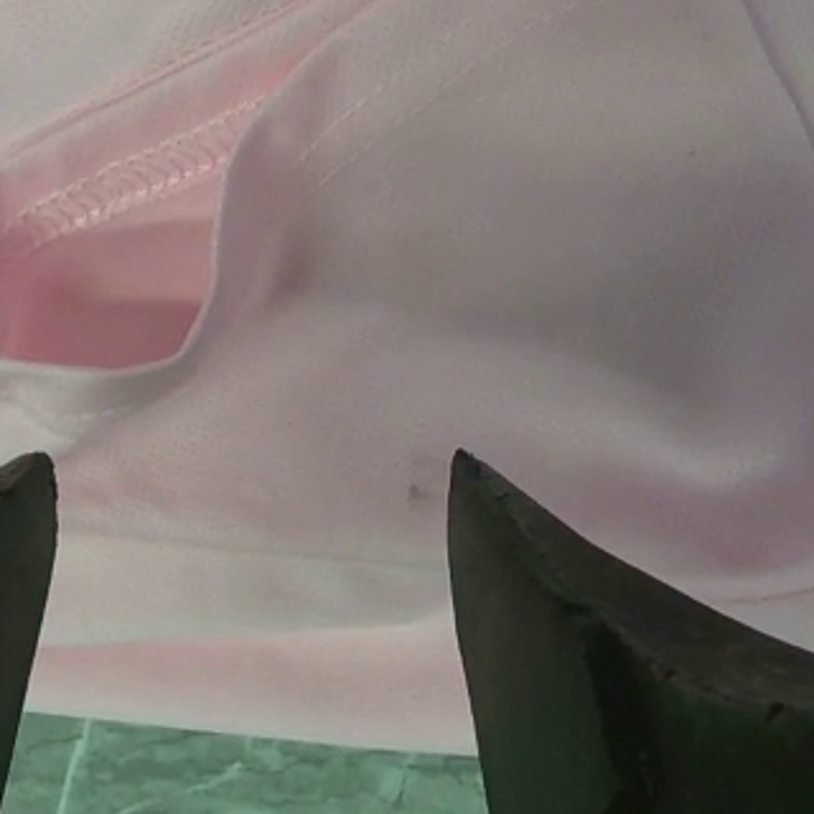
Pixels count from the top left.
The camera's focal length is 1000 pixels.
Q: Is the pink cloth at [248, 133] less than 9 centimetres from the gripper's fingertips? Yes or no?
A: yes
